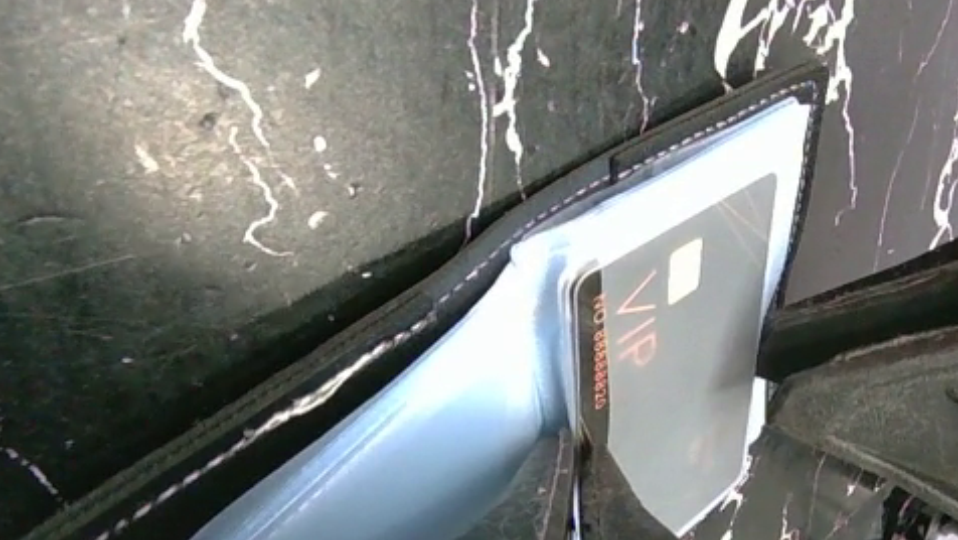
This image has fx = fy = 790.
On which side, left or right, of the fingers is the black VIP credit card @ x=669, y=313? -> right
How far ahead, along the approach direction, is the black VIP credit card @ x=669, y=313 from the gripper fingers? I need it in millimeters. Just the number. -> 21
